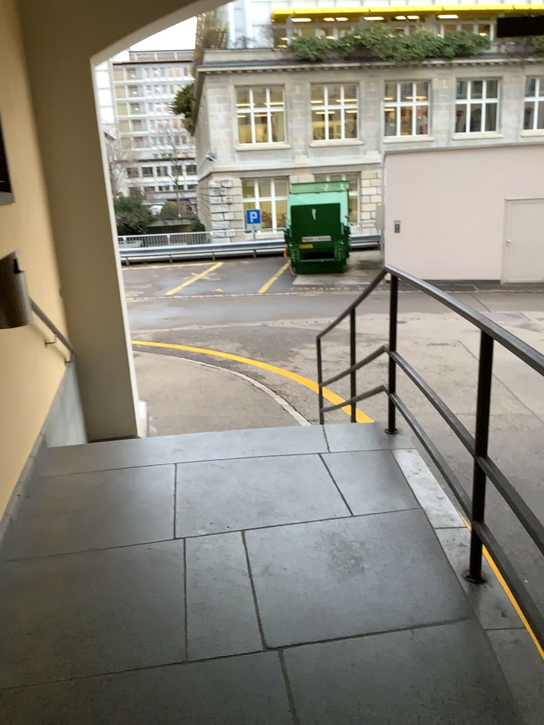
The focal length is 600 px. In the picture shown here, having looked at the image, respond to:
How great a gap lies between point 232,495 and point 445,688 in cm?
134

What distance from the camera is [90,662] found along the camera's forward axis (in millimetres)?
1851

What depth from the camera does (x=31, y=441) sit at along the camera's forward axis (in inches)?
111

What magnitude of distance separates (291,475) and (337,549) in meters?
0.67

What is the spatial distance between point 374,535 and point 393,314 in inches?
47.1

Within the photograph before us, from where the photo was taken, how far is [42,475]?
3107mm

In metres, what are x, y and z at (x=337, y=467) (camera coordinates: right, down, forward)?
(0.34, 0.57, 3.06)

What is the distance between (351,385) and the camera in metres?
3.76

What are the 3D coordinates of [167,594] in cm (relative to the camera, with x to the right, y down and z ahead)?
(-37, 85, 214)

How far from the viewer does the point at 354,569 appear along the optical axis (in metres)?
2.24

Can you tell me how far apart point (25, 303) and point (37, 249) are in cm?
123

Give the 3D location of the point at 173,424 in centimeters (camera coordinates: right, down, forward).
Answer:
(-64, 46, 394)

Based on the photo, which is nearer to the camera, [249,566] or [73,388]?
[249,566]

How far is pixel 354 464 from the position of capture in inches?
122

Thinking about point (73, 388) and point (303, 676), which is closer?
point (303, 676)

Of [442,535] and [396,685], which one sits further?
[442,535]

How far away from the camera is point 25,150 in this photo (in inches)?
141

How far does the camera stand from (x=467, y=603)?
2.04 metres

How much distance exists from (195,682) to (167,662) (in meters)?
0.12

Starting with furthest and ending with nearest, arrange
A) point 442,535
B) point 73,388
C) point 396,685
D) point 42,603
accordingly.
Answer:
point 73,388 > point 442,535 > point 42,603 > point 396,685

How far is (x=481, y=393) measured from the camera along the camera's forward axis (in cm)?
194

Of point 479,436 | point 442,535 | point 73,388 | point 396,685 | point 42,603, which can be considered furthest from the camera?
point 73,388

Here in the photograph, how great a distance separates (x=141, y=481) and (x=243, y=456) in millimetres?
549
